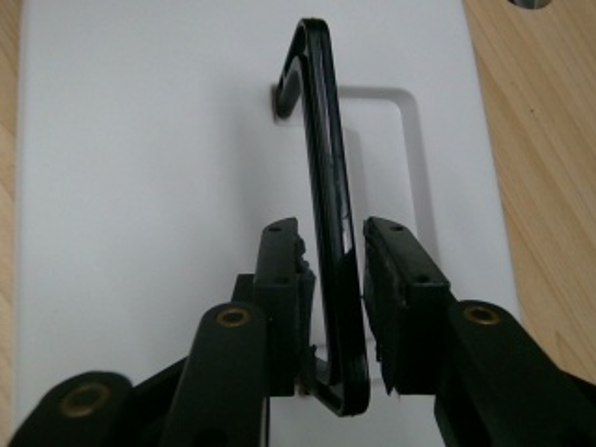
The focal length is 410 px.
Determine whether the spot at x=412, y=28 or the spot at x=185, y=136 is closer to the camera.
The spot at x=185, y=136
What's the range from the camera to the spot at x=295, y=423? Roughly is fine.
15 cm
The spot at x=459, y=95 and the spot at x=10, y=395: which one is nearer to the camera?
The spot at x=10, y=395
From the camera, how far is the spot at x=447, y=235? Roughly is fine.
17 cm
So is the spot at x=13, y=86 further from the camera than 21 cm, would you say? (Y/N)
N
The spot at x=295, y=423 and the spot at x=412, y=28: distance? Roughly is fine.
18 cm
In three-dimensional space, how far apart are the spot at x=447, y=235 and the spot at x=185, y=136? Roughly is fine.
11 cm
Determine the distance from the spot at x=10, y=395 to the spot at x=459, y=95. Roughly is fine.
21 cm
